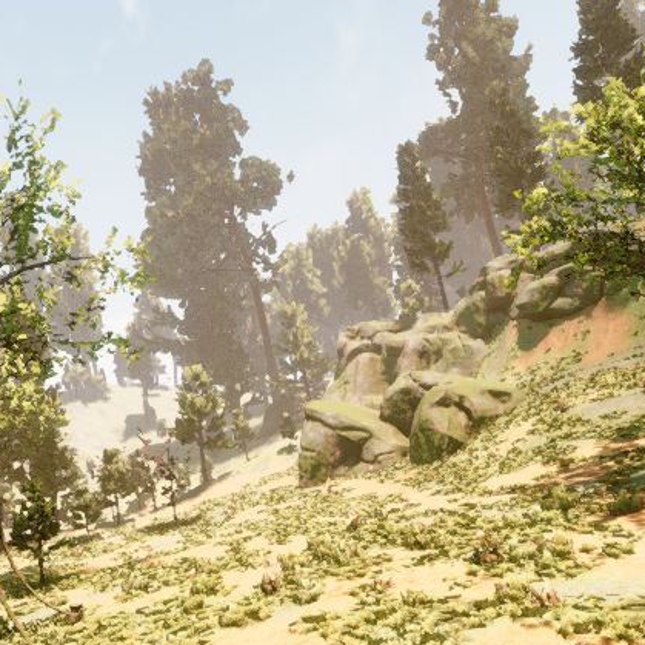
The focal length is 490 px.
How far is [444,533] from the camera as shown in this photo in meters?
11.3

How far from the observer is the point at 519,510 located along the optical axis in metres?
12.9

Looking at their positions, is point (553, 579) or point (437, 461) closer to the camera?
point (553, 579)

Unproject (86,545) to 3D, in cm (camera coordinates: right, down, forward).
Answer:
(-1434, 1361, 2713)

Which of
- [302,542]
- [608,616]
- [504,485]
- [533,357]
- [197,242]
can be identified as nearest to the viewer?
[608,616]

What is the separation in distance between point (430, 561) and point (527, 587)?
2.89m

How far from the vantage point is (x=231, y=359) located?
70.4 metres

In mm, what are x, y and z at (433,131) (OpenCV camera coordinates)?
(13037, -22820, 65895)

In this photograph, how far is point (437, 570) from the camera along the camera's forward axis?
9.61 m

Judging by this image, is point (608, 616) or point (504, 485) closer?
point (608, 616)

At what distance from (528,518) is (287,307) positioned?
188 ft

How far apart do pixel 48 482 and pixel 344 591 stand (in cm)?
3717

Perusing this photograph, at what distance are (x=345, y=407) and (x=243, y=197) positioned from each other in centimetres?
5031

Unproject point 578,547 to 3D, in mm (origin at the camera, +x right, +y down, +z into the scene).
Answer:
(4861, 4369, 9685)

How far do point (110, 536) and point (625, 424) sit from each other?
29081 millimetres

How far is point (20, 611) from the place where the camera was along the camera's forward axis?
10949 millimetres

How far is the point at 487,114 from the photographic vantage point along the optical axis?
62998 mm

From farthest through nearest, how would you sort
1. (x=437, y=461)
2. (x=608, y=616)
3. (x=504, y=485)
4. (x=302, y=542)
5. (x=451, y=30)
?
1. (x=451, y=30)
2. (x=437, y=461)
3. (x=504, y=485)
4. (x=302, y=542)
5. (x=608, y=616)

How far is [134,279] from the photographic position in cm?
1786

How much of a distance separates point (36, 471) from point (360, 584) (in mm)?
38241

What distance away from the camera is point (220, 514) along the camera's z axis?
87.2 feet

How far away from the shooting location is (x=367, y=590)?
900 centimetres

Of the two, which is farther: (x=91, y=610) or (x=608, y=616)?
(x=91, y=610)
